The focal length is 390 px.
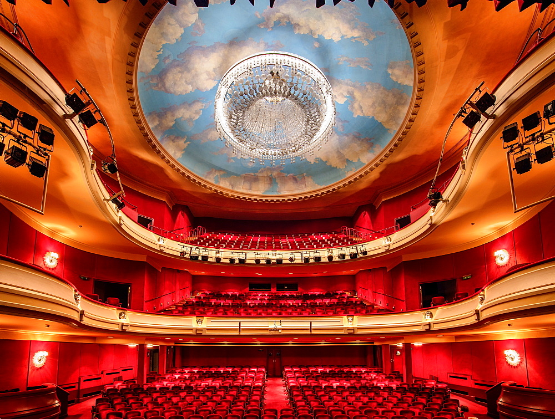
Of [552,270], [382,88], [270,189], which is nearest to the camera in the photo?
[552,270]

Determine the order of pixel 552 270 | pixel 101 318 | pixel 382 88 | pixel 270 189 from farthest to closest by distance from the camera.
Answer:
pixel 270 189 > pixel 382 88 > pixel 101 318 > pixel 552 270

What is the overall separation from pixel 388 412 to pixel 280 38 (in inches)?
454

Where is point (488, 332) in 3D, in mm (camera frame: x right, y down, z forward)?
(6224, 3640, 11562)

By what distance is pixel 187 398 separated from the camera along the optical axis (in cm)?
960

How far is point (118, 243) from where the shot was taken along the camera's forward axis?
14383mm

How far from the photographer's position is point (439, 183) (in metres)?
16.4

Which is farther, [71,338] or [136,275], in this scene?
[136,275]

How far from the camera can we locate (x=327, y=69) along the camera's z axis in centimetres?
1431

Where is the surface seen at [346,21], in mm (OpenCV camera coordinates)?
(2187, -5963, 12414)

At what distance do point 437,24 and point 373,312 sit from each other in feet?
33.0

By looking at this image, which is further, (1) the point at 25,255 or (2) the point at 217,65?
(2) the point at 217,65

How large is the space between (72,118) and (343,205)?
51.4ft

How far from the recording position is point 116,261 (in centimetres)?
1597

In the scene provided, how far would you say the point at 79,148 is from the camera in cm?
858

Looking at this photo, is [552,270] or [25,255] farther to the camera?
[25,255]

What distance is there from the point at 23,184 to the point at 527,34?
12.9 meters

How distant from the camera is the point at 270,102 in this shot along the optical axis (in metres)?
15.2

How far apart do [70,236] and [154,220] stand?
4.95 metres

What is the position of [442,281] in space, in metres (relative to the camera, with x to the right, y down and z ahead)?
(6.54, 2.87, 15.55)

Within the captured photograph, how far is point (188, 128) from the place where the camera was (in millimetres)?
16203

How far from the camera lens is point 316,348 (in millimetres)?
18906

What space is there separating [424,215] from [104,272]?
40.1ft
